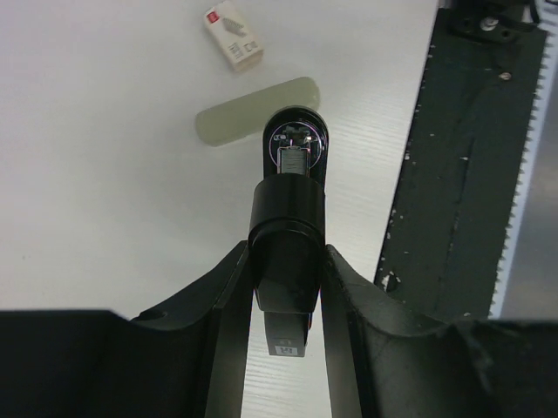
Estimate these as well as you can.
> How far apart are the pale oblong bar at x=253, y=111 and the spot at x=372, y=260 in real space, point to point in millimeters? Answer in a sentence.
The segment joining the pale oblong bar at x=253, y=111 and the spot at x=372, y=260 has a length of 175 millimetres.
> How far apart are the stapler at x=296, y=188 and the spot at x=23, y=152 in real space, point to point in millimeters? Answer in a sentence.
The segment joining the stapler at x=296, y=188 and the spot at x=23, y=152 has a length of 297 millimetres.
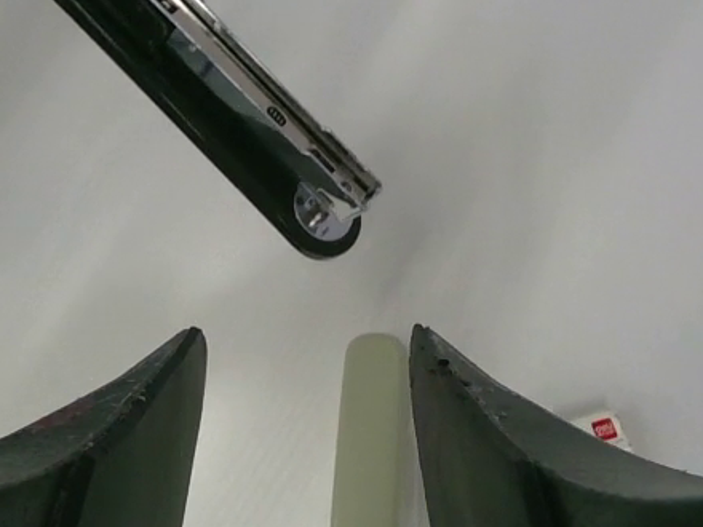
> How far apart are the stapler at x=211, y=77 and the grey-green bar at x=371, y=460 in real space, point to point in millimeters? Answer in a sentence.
The segment joining the stapler at x=211, y=77 and the grey-green bar at x=371, y=460 has a length of 163 millimetres.
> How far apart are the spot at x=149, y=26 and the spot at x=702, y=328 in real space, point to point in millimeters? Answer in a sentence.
The segment joining the spot at x=149, y=26 and the spot at x=702, y=328 has a length of 261 millimetres.
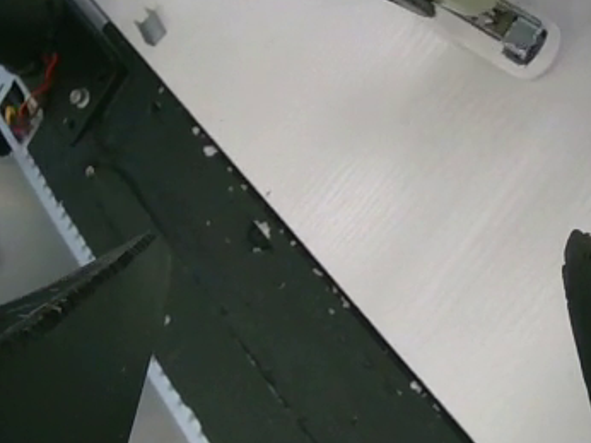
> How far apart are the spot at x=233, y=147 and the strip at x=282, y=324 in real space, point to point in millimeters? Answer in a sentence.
The segment joining the spot at x=233, y=147 and the strip at x=282, y=324 has a length of 107 millimetres.
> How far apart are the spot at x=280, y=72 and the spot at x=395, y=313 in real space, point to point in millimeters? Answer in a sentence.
The segment joining the spot at x=280, y=72 and the spot at x=395, y=313 has a length of 151 millimetres.
